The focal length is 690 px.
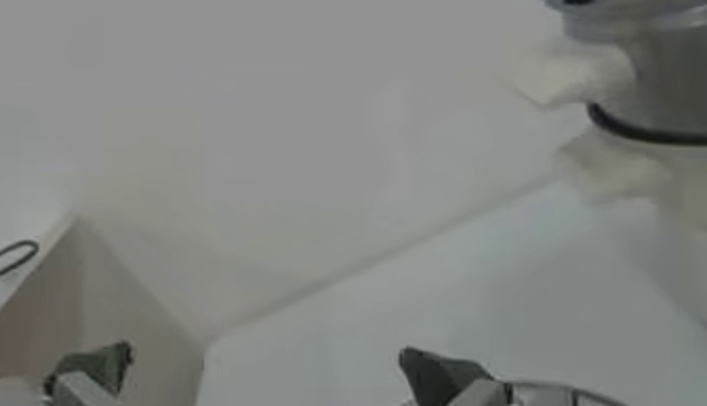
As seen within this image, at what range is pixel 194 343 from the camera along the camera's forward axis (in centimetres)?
76.8

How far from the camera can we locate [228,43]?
67.5 cm

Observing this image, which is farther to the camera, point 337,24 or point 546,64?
point 337,24

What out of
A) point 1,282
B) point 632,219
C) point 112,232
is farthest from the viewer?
point 112,232

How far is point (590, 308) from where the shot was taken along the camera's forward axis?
0.528 metres

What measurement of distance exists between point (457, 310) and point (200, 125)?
310 mm

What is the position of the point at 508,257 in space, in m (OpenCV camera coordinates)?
(0.132, 0.047, 0.638)

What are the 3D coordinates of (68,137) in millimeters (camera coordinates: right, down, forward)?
(-302, -69, 695)

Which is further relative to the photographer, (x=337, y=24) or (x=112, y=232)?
(x=112, y=232)

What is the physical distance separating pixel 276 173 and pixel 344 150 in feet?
0.240

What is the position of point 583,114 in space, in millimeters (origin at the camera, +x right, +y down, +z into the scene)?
(218, -86, 709)

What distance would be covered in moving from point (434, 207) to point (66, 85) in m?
0.401

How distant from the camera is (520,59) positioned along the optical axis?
27.24 inches

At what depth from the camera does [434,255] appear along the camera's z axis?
2.308ft

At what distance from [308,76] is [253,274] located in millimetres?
221

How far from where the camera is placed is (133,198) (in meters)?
0.717

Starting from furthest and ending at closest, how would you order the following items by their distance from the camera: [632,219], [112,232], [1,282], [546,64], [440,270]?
[112,232], [440,270], [632,219], [1,282], [546,64]

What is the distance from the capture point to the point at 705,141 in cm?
34.8

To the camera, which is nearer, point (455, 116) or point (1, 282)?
point (1, 282)

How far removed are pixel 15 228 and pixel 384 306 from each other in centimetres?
41.0

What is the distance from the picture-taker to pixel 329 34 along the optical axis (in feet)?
2.221

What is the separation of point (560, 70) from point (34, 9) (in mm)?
523

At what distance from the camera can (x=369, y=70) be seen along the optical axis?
27.15 inches
